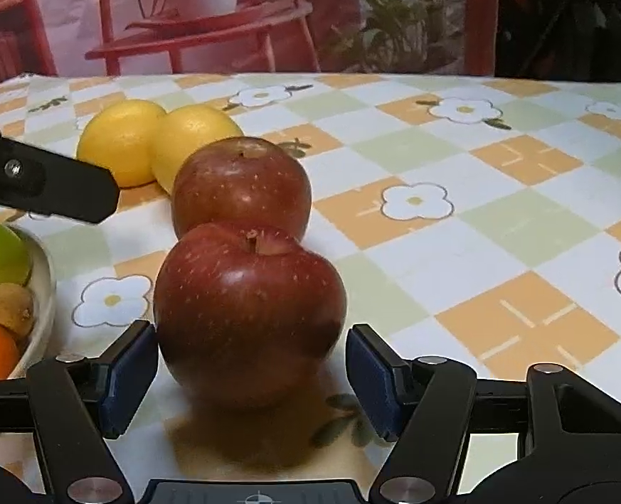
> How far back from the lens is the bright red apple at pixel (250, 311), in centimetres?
12.4 cm
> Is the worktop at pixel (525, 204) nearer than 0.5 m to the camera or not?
Yes
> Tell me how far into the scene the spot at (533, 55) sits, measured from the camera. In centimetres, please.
121.4 cm
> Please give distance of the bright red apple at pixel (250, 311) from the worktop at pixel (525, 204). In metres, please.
0.200 m
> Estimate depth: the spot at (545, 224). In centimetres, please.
25.5 cm
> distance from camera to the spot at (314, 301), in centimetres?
13.1 cm
